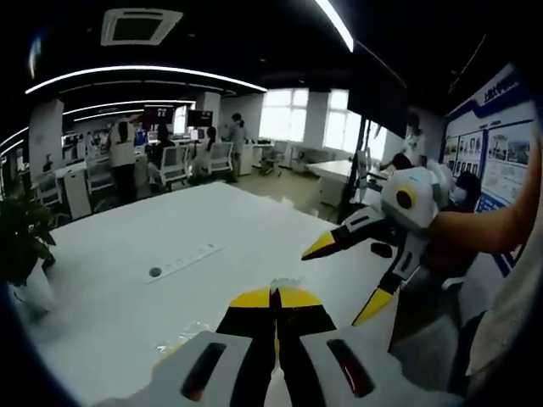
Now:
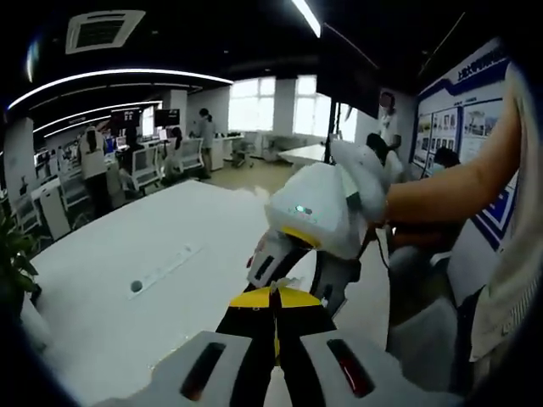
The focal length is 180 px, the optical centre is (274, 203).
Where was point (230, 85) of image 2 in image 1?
[264, 93]
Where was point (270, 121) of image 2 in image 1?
[301, 133]
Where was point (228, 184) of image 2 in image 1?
[255, 190]
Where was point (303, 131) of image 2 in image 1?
[333, 145]
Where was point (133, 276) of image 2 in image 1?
[153, 264]
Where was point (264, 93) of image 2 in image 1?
[297, 104]
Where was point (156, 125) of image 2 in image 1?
[188, 124]
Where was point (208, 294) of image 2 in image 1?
[224, 289]
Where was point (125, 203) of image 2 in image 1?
[150, 195]
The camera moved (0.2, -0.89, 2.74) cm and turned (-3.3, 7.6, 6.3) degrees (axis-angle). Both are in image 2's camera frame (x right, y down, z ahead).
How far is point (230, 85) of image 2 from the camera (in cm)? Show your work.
Match in image 1: (264, 93)
Lens distortion: too large to triangulate
Depth: about 479.4 cm
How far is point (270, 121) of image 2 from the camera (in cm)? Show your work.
Match in image 1: (301, 133)
Lens distortion: too large to triangulate
Depth: about 481.5 cm
